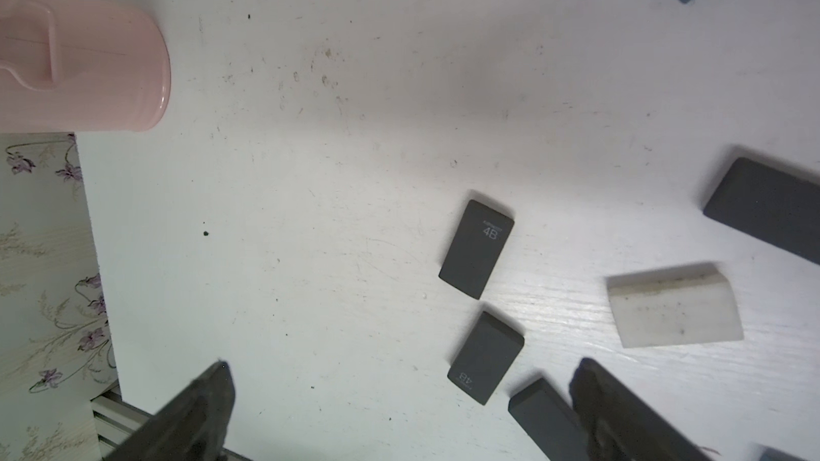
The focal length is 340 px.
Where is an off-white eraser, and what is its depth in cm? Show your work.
Pixel: (665, 312)
Endpoints: (671, 279), (679, 344)
Size in the image = √((679 - 671)² + (344 - 279)²) = 65 px
Actual size ≈ 2.7 cm
Depth = focal length × actual size / size in the image = 340 × 2.7 / 65 = 14.1 cm
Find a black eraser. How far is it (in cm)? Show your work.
Pixel: (486, 225)
Endpoints: (456, 287), (492, 209)
Size in the image = √((492 - 456)² + (287 - 209)²) = 86 px
Actual size ≈ 4.5 cm
Depth = focal length × actual size / size in the image = 340 × 4.5 / 86 = 17.8 cm
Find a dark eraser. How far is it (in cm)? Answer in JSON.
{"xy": [492, 346], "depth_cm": 18.3}
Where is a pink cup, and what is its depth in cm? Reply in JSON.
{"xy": [41, 58], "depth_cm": 19.3}
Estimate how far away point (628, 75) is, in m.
0.15
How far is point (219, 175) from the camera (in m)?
0.26
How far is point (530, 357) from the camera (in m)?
0.19
